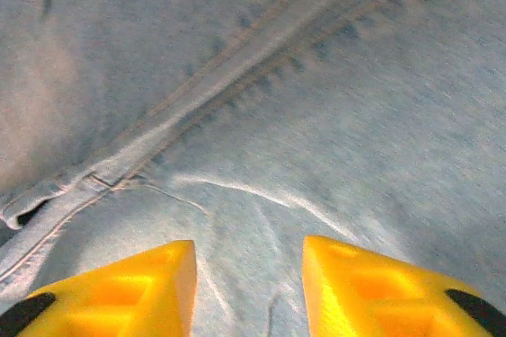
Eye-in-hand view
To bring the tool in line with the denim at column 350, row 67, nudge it right.
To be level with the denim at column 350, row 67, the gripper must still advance 9 cm.
